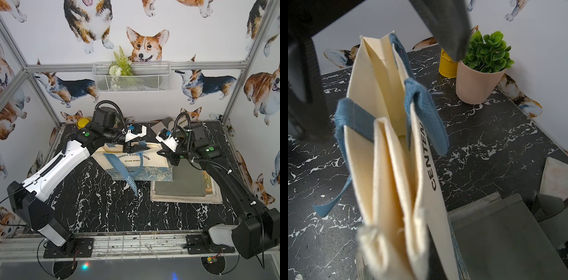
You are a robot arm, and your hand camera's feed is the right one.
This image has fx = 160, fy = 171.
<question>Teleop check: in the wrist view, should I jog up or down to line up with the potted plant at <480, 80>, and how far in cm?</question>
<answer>Go 3.9 centimeters up.</answer>
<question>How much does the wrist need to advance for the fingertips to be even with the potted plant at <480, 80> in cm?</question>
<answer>37.9 centimeters or so.</answer>
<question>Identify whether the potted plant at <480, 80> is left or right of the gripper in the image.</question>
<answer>Right!</answer>
